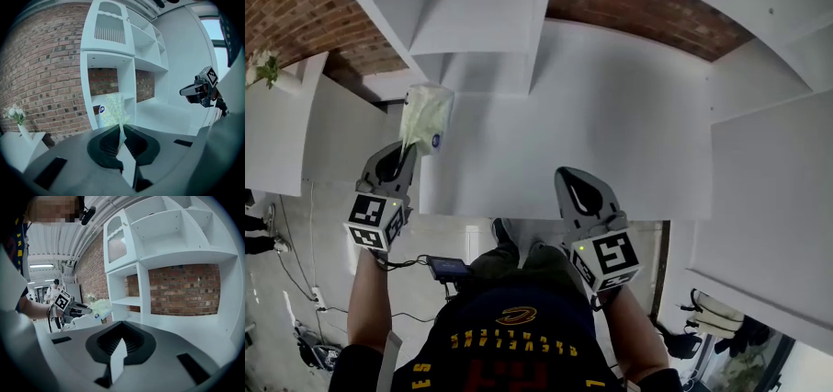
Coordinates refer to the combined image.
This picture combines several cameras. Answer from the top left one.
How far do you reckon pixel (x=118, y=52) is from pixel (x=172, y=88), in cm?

87.2 cm.

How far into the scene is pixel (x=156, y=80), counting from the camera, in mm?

884 mm.

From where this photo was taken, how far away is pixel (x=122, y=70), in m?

0.436 m.

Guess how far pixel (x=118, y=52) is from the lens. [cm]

26.8 cm.

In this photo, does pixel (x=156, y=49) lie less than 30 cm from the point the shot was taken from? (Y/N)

N.

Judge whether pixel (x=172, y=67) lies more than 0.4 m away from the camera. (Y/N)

Y.

